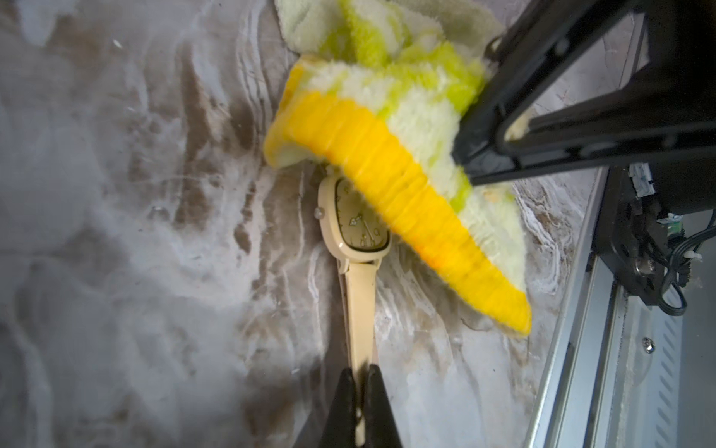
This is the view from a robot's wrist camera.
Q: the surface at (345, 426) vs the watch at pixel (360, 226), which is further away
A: The watch at pixel (360, 226).
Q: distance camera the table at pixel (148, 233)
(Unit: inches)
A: 3.2 in.
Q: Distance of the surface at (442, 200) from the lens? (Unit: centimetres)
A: 7.0 cm.
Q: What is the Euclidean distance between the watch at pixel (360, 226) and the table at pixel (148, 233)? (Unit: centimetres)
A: 6.8 cm.
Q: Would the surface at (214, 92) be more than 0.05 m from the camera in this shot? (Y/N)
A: Y.
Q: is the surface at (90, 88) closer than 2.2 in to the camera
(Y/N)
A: N.
